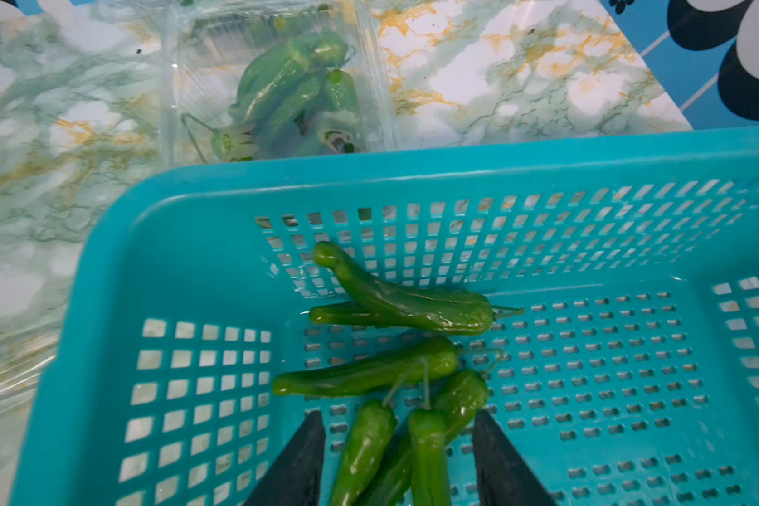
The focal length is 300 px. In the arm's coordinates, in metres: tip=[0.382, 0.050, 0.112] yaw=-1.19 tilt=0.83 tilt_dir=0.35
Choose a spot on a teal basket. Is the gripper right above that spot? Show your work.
Teal basket: pixel (361, 172)
Going straight down, the gripper lands at: (386, 410)
Offset right in the picture ~ -0.012 m
Offset up in the picture ~ 0.081 m
Picture right, in the arm's axes = (cos(yaw), sin(yaw)) = (cos(-1.19), sin(-1.19)) = (0.372, -0.928)
Picture up, in the arm's axes = (-sin(yaw), cos(yaw)) = (0.928, 0.372)
Move = offset right * picture right + offset up * picture up = -0.012 * (0.372, -0.928) + 0.081 * (0.928, 0.372) = (0.071, 0.041) m
New position = tip + move = (0.382, 0.050) + (0.071, 0.041) = (0.453, 0.091) m
Distance to move = sqrt(0.071**2 + 0.041**2) = 0.082 m
Lined up (within 0.02 m)? 0.082 >= 0.02, so no
